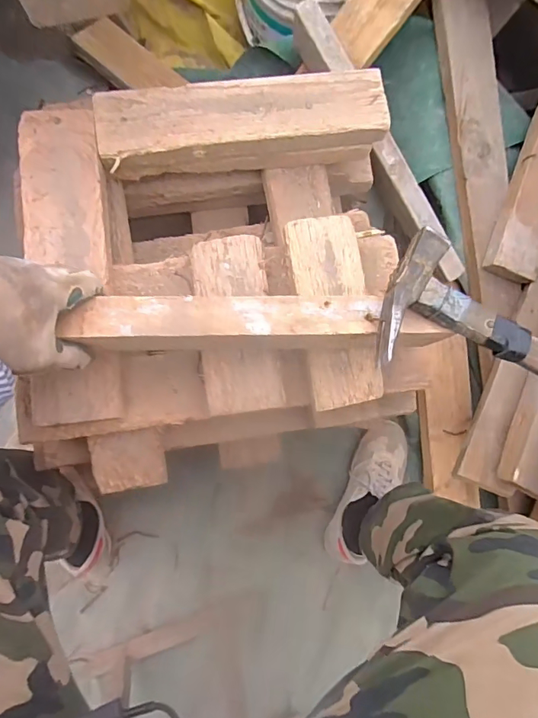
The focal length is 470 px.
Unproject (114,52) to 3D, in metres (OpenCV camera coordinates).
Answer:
(-0.308, -0.612, 0.930)

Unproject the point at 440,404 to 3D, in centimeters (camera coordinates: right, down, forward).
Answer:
(31.1, 8.2, 84.3)

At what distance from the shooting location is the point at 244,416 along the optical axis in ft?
2.070

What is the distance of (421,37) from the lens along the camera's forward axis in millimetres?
814

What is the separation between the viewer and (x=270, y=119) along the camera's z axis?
561 millimetres

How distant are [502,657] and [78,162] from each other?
636mm

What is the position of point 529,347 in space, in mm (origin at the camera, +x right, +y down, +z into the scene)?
(247, -11, 440)

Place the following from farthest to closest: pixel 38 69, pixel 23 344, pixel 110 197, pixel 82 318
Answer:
pixel 38 69
pixel 110 197
pixel 82 318
pixel 23 344

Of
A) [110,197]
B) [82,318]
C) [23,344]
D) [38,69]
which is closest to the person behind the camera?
[23,344]

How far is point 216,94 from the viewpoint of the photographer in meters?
0.565

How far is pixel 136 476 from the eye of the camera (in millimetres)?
560

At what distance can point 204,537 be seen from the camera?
0.824 m

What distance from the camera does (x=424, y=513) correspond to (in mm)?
603

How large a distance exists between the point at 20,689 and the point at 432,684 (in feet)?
1.126

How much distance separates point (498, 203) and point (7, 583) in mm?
851

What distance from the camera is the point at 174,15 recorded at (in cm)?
93.6

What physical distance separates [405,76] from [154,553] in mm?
984

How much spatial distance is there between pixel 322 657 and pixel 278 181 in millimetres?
791

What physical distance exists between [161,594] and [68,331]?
60.1 centimetres

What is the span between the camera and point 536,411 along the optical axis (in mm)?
665

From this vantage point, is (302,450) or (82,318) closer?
(82,318)

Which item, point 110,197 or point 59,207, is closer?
point 59,207
